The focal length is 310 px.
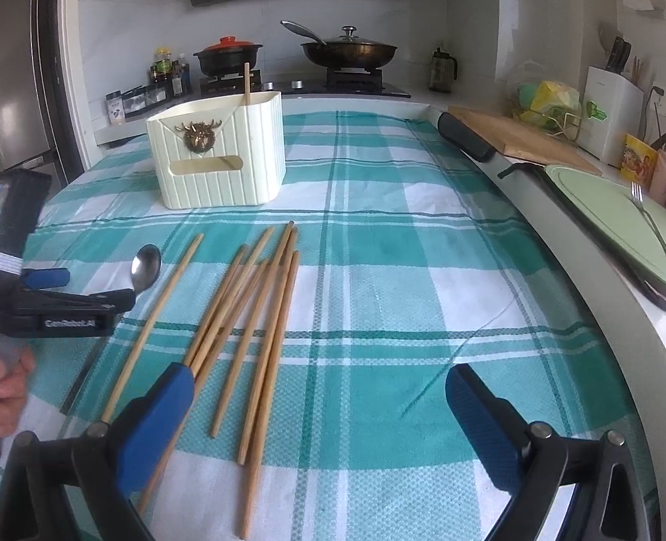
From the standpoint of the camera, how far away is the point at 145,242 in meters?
0.307

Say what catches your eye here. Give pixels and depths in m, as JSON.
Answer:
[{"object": "holder", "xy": [219, 158], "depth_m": 0.325}, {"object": "chopsticks", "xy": [254, 308], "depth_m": 0.236}]

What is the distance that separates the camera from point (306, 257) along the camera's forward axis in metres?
0.287

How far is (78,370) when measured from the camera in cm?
17.2

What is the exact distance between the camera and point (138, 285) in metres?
0.247

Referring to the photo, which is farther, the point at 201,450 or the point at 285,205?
the point at 285,205

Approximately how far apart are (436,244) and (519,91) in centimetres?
72.5

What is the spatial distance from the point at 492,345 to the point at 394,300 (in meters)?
0.087

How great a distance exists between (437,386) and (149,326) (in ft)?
0.719

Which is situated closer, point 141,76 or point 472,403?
point 472,403

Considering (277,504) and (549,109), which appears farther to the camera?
(549,109)

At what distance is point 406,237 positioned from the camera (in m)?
0.313

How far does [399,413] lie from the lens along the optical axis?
17.0cm

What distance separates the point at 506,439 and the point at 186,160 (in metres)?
0.386

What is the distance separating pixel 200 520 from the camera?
0.110 meters

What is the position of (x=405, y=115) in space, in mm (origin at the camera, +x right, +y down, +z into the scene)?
(196, -409, 725)

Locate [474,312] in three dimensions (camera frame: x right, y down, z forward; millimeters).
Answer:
(117, 34, 233)

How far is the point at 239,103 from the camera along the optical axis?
0.387 m
